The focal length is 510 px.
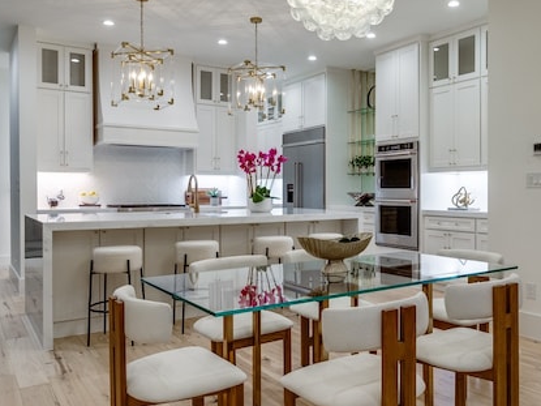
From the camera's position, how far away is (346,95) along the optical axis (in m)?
7.40

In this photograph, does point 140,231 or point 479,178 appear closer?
point 140,231

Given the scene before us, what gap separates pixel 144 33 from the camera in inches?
232

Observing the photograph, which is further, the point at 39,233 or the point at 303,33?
the point at 303,33

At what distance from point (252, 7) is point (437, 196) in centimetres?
298

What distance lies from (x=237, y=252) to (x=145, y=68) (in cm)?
184

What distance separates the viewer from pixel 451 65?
18.0ft

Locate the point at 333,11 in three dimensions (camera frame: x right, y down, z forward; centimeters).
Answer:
(33, -101, 269)

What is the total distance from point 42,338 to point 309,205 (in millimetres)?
4566

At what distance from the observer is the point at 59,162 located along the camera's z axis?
626cm

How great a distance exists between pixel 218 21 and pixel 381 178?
2.63 meters

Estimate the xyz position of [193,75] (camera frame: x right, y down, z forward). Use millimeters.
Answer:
(-1068, -1792, 7267)

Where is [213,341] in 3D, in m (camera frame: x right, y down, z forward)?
(-0.26, 0.63, 2.35)

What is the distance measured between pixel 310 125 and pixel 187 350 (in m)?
5.79

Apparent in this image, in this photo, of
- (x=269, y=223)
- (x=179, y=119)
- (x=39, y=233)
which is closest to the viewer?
(x=39, y=233)

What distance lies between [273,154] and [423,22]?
2509 millimetres

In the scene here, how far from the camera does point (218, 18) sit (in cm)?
536

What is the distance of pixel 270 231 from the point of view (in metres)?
4.76

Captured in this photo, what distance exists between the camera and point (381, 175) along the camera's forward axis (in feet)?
20.6

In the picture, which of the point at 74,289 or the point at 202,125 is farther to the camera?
the point at 202,125

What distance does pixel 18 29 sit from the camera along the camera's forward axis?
5.67 metres

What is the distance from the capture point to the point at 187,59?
6.98 metres

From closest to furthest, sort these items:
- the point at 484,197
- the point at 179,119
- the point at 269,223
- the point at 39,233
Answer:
the point at 39,233
the point at 269,223
the point at 484,197
the point at 179,119
